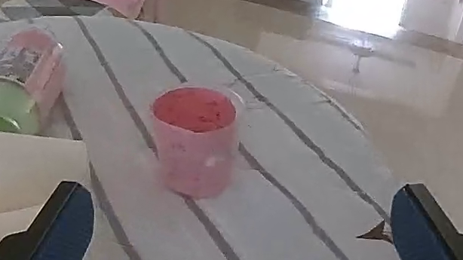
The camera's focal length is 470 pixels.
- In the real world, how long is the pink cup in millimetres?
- 84 millimeters
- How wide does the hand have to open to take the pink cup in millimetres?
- 58 millimeters
